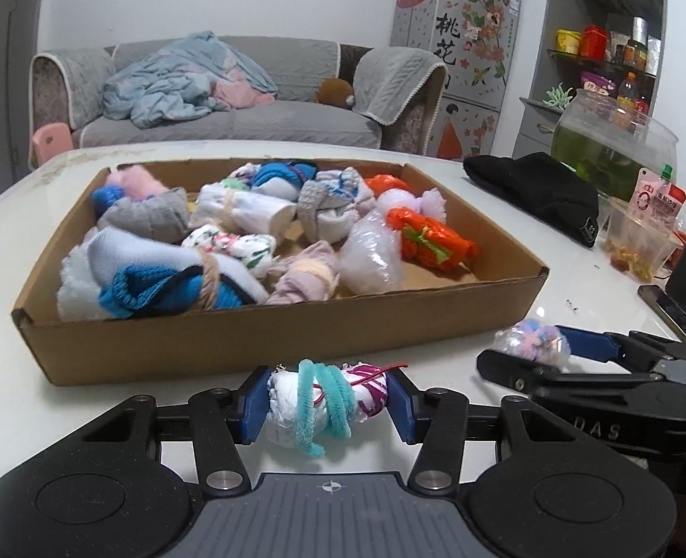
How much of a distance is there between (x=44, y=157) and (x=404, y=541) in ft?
4.011

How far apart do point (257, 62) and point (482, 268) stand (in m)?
1.681

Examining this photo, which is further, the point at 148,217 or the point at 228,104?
the point at 228,104

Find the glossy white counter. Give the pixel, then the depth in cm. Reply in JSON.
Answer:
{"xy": [497, 210], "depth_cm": 48.0}

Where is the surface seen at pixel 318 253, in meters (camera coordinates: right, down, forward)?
(-0.015, -0.016, 0.222)

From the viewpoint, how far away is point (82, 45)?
117.2 cm

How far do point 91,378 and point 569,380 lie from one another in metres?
0.226

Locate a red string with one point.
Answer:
(367,378)

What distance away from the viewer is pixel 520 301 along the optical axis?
22.4 cm

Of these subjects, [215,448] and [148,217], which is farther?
[148,217]

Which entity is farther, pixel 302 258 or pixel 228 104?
pixel 228 104

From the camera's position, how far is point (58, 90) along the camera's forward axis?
830 mm

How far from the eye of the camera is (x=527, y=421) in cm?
8.4

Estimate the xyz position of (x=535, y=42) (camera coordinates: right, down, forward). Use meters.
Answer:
(0.945, -1.157, 1.243)

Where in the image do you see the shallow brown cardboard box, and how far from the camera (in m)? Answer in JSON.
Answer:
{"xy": [284, 338], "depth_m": 0.166}

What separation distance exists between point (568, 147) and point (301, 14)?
5.175 ft

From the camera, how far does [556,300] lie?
0.290 m

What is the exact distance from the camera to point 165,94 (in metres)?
1.076

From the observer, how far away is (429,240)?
10.83 inches

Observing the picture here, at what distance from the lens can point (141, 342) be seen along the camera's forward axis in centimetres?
13.6
